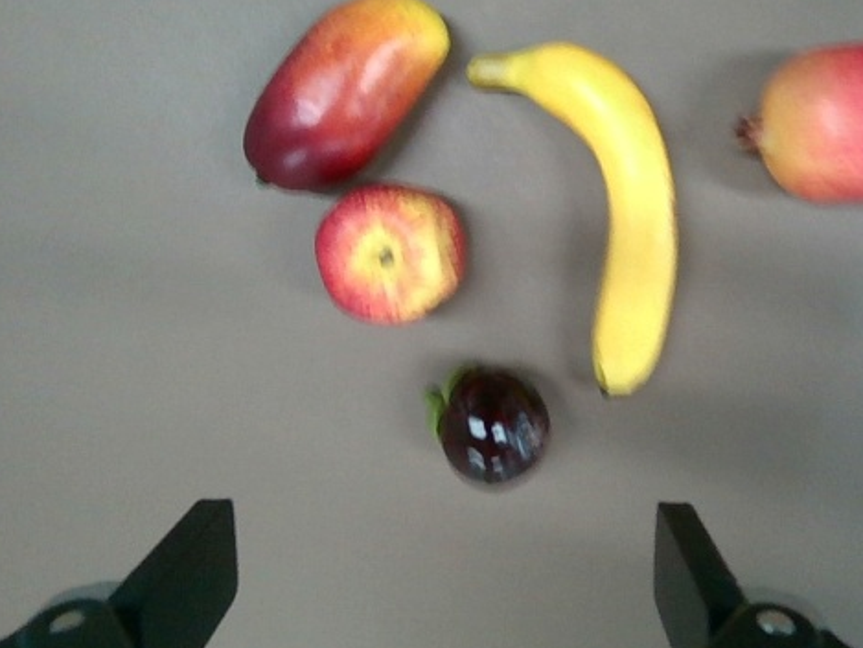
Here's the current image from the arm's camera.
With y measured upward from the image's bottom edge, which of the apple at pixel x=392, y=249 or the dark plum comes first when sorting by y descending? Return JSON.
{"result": "the apple"}

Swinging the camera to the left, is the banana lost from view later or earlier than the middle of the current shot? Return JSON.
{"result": "earlier"}

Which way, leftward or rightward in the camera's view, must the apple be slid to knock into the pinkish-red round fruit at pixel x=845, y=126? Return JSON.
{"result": "rightward"}

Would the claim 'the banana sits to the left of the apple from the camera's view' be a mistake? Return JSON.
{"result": "yes"}

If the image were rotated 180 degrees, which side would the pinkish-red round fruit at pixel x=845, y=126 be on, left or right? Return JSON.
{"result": "left"}

